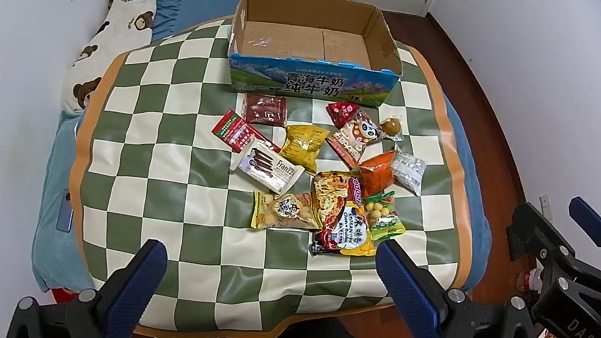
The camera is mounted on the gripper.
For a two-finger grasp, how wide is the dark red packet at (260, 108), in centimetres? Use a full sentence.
In reality, the dark red packet at (260, 108) is 9.2 cm wide.
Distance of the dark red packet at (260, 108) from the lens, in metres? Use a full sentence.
The z-distance from the camera to the dark red packet at (260, 108) is 0.538 m.
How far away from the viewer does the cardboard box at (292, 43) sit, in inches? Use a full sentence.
The distance between the lens and the cardboard box at (292, 43) is 23.5 in.
